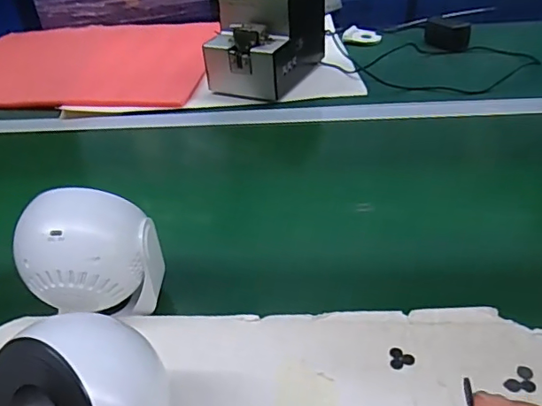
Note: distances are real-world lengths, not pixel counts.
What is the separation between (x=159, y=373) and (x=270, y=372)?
0.342ft

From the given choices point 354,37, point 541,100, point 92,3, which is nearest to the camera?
point 541,100

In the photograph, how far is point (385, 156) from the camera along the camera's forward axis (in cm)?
120.2

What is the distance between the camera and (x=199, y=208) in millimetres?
1241

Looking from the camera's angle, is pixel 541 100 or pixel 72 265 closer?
pixel 72 265

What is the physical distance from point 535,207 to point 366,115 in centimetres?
47.6

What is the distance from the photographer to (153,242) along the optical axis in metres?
0.42

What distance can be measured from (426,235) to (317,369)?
864mm

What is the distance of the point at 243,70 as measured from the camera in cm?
77.2

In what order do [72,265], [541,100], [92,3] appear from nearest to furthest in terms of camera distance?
[72,265] < [541,100] < [92,3]

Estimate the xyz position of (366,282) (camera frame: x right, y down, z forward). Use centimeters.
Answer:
(23.2, 19.7, 124.3)

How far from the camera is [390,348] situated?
396mm

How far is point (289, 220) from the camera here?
1254 millimetres

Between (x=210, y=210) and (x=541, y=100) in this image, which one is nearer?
(x=541, y=100)

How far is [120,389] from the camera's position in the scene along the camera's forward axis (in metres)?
0.26

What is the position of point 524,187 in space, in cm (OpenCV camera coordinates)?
(51.0, -2.9, 104.7)

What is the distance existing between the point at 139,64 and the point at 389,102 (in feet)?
1.61

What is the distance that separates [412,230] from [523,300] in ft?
0.91

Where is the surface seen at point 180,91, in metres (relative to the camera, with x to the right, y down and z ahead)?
(-0.151, -0.184, 0.840)

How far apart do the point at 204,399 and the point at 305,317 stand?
0.367ft

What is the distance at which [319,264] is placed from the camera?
1264 mm

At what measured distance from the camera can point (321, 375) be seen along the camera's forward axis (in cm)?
37.9
